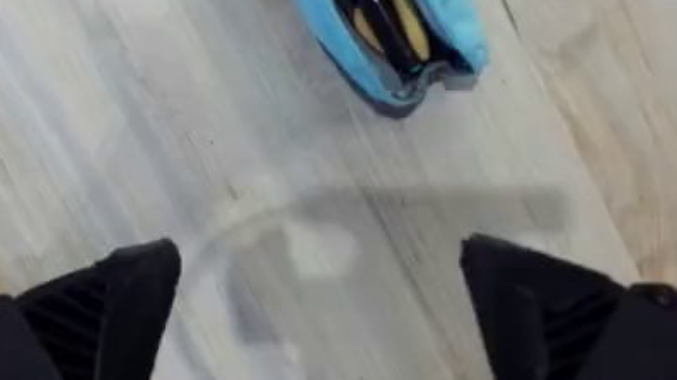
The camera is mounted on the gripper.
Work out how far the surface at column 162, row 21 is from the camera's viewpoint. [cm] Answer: 40.3 cm
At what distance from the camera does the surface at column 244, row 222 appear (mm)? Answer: 410 mm
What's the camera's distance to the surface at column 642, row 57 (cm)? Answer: 40.3 cm
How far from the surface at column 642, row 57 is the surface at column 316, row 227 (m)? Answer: 0.233 m
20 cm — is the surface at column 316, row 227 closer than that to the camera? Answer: no
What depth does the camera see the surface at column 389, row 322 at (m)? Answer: 0.413 m
